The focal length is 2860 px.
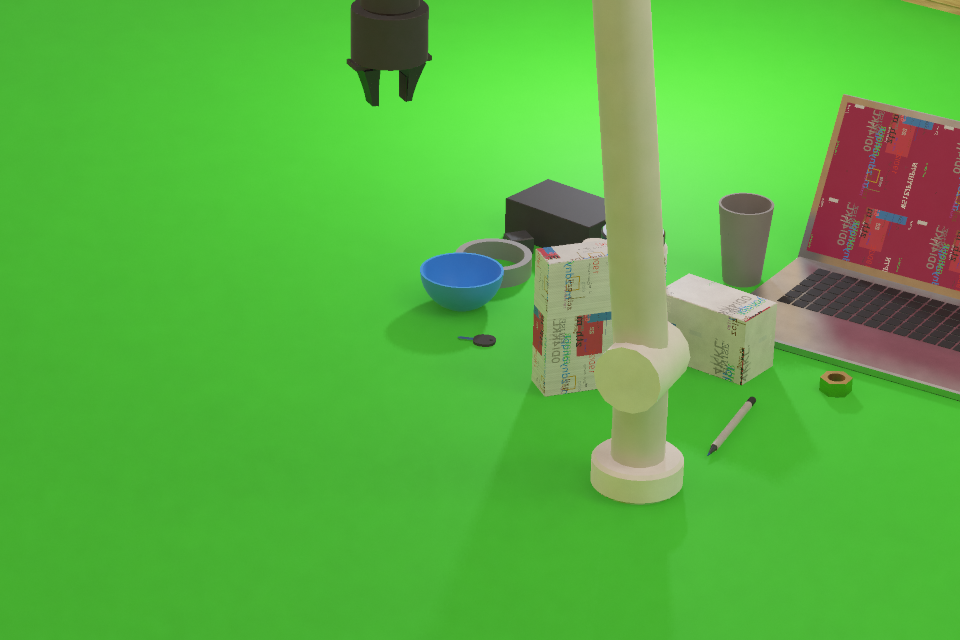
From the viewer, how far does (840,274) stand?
137.66 inches

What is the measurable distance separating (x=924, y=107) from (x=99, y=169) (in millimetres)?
1162

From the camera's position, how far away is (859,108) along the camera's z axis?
352.4cm

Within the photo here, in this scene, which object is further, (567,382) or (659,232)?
(567,382)

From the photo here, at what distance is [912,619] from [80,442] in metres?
0.92

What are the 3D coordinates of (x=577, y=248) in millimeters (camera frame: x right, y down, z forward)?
(108, -80, 3183)

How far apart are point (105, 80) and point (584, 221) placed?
878mm

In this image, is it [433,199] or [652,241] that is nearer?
[652,241]

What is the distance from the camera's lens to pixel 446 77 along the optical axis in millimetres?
4103

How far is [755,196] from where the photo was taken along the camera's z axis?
349.0 cm

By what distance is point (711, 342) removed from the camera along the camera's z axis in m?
3.26

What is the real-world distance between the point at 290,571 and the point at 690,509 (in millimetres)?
433

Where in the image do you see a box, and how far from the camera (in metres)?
(723, 328), 3.240 metres

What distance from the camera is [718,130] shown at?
3.94m

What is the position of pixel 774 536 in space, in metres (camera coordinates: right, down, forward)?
(0.303, 0.223, 2.949)

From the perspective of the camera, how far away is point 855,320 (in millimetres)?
3382

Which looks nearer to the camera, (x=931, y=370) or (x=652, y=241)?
(x=652, y=241)

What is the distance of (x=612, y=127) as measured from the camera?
2852mm

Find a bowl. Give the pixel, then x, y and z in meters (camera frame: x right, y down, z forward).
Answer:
[461,280], at (-0.022, -0.048, 3.458)
